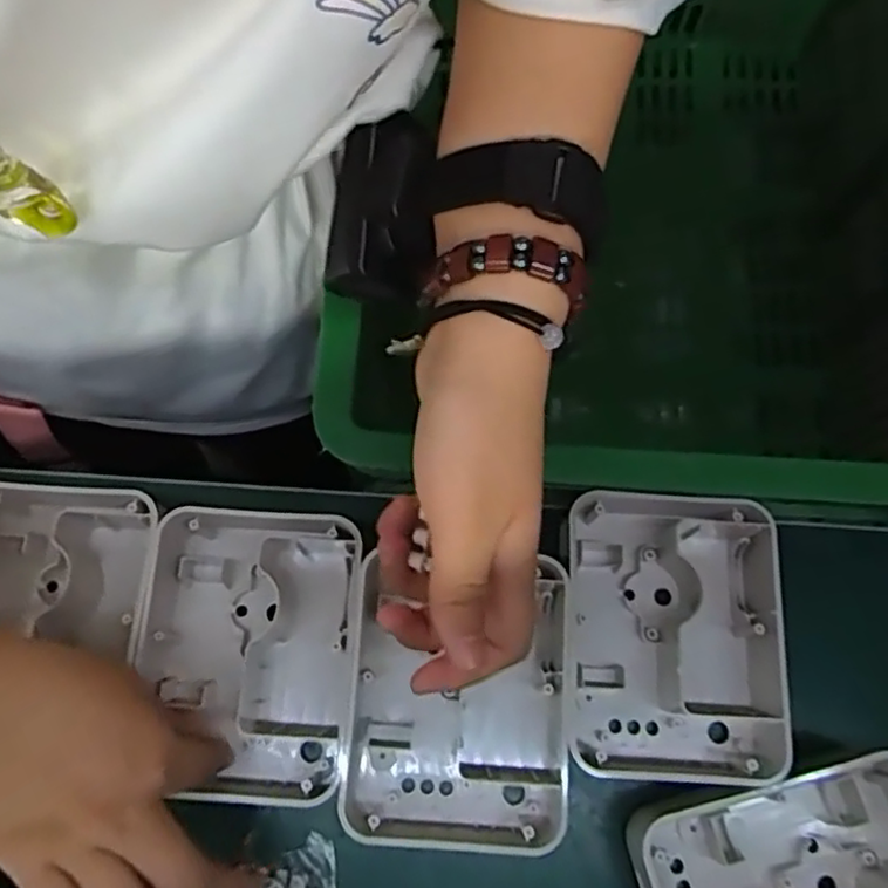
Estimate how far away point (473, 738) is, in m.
0.347
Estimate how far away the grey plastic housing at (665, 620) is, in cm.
37.7
